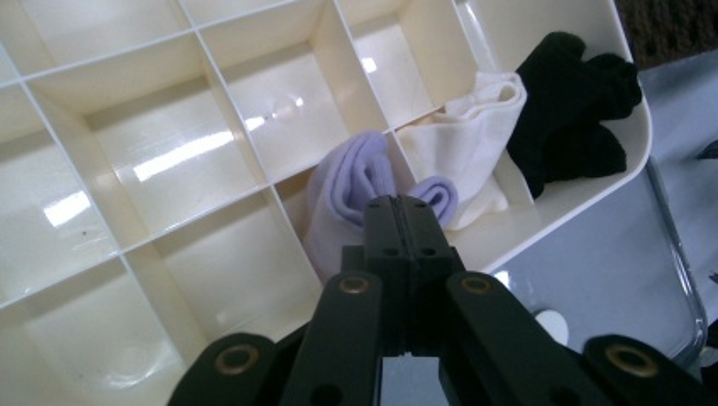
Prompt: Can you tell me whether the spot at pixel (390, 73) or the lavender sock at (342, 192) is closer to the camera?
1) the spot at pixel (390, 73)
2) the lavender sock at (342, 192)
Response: 2

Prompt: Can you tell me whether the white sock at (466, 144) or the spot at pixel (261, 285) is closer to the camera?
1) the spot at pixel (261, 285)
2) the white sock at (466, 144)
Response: 2

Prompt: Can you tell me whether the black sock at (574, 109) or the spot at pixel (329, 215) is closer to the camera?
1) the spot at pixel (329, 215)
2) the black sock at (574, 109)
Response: 1

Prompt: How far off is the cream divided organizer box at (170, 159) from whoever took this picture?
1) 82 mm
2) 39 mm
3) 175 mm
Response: 3

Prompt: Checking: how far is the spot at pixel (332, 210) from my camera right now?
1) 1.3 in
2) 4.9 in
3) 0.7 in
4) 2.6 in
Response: 2

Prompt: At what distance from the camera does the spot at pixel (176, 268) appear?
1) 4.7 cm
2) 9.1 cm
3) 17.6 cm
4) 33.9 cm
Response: 3

